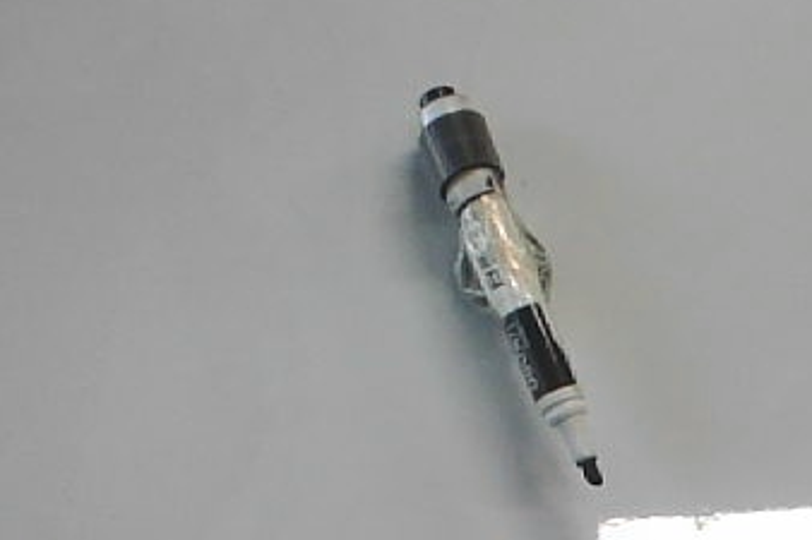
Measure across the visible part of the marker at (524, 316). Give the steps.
Physical span ≈ 13.6 cm
Edges: (423, 95), (601, 484)
Span in pixels = √((601 - 423)² + (484 - 95)²) = 428 px
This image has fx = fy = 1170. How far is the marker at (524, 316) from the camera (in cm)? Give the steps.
Distance = focal length · physical span / span in pixels = 1170 · 13.6 / 428 = 37.2 cm
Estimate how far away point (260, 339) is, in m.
0.384
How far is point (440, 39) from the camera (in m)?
0.401
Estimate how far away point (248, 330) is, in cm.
38.5
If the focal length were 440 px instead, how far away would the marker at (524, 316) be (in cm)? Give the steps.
Distance = focal length · physical span / span in pixels = 440 · 13.6 / 428 = 14.0 cm
